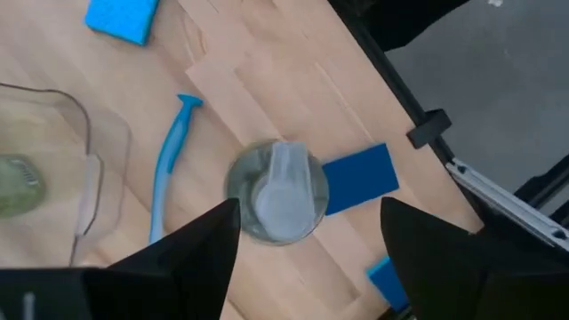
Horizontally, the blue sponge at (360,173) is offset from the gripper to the right.
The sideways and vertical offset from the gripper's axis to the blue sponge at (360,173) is 8.2 centimetres right and 8.2 centimetres down.
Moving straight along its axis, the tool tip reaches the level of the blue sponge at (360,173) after 24.1 centimetres.
